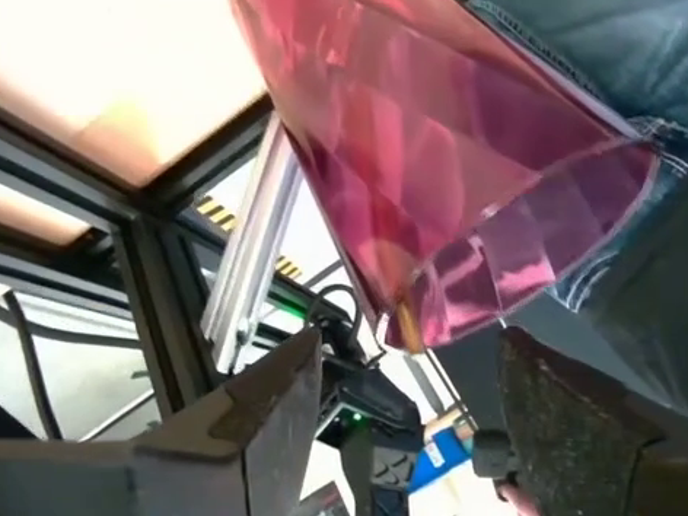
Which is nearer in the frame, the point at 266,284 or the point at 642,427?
the point at 642,427

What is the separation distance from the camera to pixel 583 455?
0.222 feet

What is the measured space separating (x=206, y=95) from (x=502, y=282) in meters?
0.182

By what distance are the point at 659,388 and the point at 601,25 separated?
0.402 metres

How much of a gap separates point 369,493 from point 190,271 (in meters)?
0.266

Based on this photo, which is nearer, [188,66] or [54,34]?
[54,34]

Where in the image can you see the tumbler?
(445, 187)

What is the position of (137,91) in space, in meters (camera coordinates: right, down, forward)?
(-0.094, -0.076, 0.219)

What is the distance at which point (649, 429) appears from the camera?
5.9 cm

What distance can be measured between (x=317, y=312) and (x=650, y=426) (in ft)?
1.311

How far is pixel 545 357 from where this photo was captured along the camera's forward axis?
3.37 inches

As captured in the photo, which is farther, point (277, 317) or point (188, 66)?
point (277, 317)

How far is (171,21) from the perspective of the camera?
202 millimetres

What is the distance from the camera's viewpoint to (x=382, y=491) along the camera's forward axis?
0.406m

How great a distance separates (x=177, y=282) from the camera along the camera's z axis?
0.239m

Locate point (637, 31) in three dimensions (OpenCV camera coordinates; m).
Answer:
(0.321, -0.248, 0.501)

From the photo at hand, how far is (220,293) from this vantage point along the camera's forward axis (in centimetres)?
23.4

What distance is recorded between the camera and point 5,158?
0.627 feet
